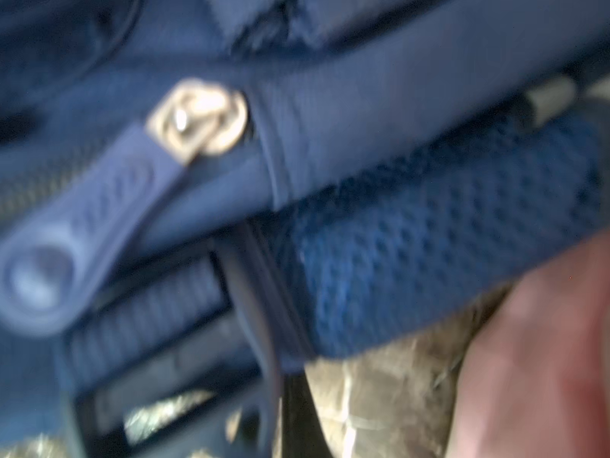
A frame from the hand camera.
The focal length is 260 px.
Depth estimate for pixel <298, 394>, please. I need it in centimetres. 7.4
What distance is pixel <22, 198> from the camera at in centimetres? 4.1
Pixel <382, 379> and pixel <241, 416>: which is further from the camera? pixel <382, 379>
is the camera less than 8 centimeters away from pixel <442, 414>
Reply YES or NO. NO.
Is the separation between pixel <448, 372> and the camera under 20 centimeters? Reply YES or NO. YES.
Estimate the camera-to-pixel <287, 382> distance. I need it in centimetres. 7.8
